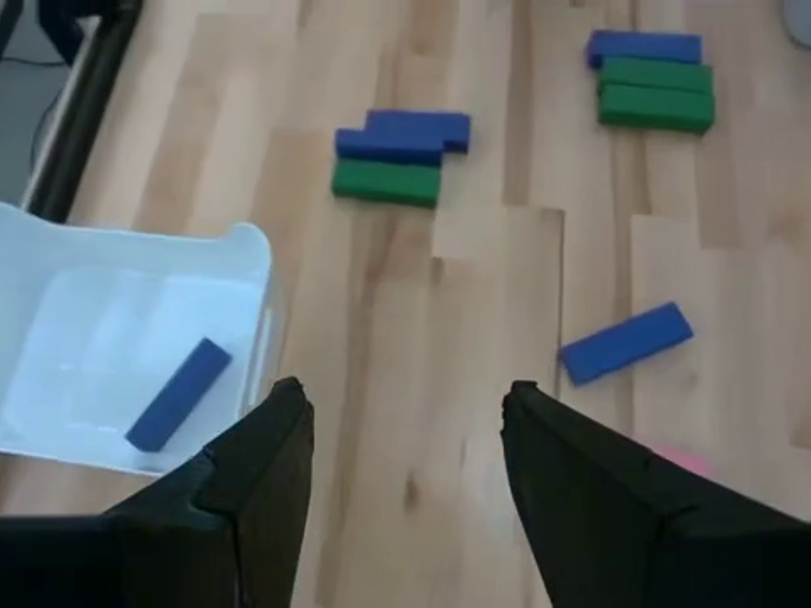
In a vertically flipped version of this photo, is the blue block @ 179,394 on the right or left?
(A) right
(B) left
-> (B) left
Would a rightward sideways sweep of the gripper, in the camera's view, be the direction that could clip the blue block @ 179,394?
(A) yes
(B) no
-> (B) no
